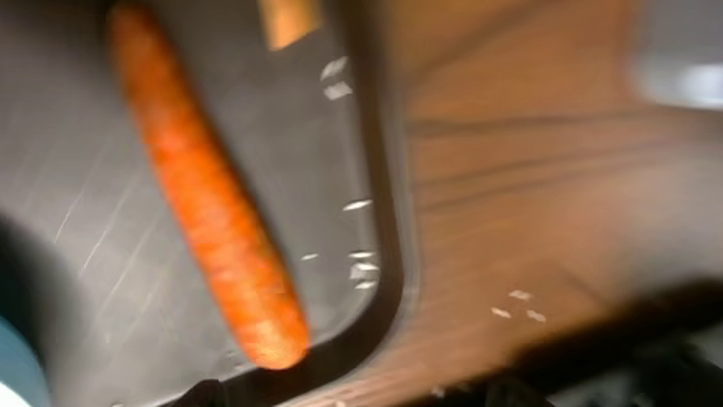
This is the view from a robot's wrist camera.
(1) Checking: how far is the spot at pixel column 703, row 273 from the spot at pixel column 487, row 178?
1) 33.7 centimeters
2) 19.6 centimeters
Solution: 2
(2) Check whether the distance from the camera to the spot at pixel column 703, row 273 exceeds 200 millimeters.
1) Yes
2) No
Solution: 1
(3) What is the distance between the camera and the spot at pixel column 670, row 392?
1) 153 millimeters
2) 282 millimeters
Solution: 2
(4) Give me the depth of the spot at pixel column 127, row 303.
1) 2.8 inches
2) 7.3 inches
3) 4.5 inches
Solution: 2
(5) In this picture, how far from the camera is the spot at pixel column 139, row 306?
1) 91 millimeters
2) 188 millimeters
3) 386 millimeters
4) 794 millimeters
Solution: 2
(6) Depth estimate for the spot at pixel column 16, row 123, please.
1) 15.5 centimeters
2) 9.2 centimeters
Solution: 1
